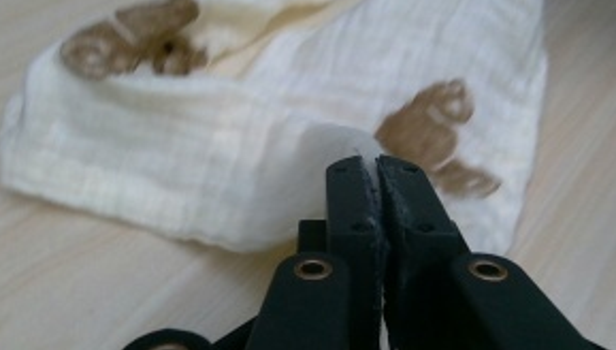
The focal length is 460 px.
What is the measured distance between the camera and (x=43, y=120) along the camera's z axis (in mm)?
181

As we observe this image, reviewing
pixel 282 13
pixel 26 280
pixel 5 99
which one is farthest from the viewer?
pixel 282 13

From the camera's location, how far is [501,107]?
0.700ft

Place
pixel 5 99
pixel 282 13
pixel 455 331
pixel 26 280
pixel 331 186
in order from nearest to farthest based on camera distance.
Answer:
pixel 455 331 → pixel 331 186 → pixel 26 280 → pixel 5 99 → pixel 282 13

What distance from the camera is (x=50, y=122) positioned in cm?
18.2

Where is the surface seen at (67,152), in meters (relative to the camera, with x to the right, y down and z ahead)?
(-0.094, -0.009, 0.186)

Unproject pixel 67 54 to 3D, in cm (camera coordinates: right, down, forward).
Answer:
(-8.9, -4.5, 17.4)

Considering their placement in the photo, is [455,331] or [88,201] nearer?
[455,331]

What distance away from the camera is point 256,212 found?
7.13 inches

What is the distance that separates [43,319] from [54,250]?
2.6 cm

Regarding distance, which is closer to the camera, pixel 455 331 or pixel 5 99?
pixel 455 331

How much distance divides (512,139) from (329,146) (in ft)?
0.313

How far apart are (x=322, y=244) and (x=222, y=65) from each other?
16.3 cm

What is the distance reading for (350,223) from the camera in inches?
3.32

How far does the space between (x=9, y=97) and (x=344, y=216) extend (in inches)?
7.83

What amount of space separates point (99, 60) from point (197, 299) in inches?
3.79

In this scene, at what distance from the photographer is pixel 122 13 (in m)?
0.188

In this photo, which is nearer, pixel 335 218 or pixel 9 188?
pixel 335 218

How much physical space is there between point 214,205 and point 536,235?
13.6 cm

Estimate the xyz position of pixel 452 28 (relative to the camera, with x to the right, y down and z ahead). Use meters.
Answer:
(0.069, -0.070, 0.216)

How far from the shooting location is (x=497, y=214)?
191 mm

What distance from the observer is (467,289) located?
0.221ft

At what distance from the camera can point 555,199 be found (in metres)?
0.204
